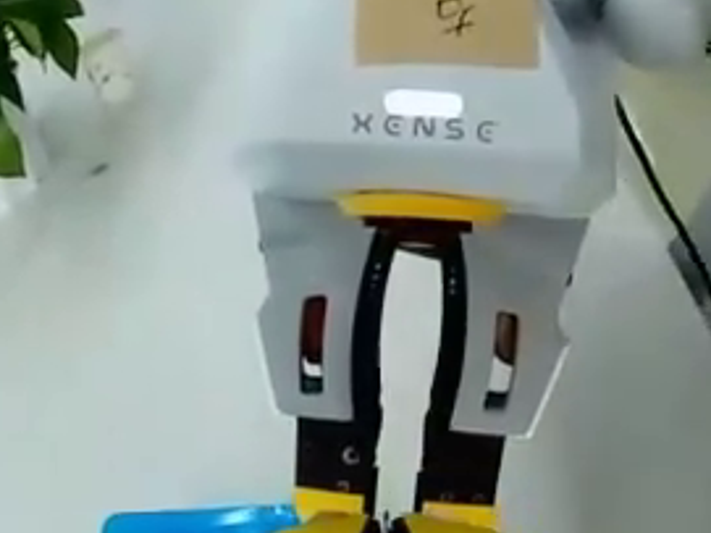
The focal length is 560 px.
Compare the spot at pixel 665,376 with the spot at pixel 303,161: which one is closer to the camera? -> the spot at pixel 303,161
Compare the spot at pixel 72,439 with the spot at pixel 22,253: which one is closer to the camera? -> the spot at pixel 72,439
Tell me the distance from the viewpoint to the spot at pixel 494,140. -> 7.1 centimeters
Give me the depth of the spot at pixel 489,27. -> 7.0 centimeters
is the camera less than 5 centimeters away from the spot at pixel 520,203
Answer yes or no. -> no
